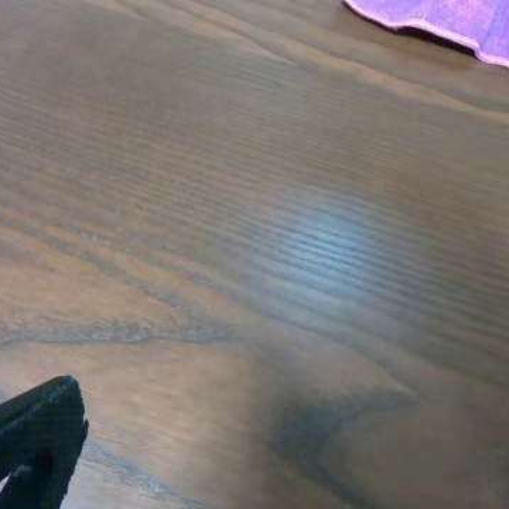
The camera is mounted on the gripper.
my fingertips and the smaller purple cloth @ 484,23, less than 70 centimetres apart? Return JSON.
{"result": true}
